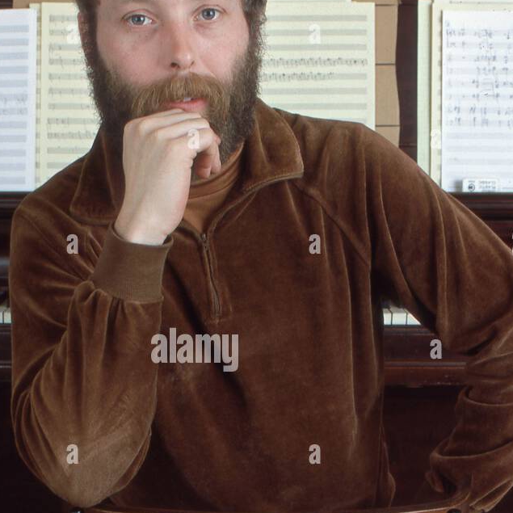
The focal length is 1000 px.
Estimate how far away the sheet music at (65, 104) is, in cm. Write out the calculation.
Opposite edges: (44, 2), (49, 179)
Physical span ~ 36.0 cm
Apparent span = sqrt((49 - 44)**2 + (179 - 2)**2) = 177 px
Distance = focal length * physical span / apparent span = 1000 * 36.0 / 177 = 203.4 cm
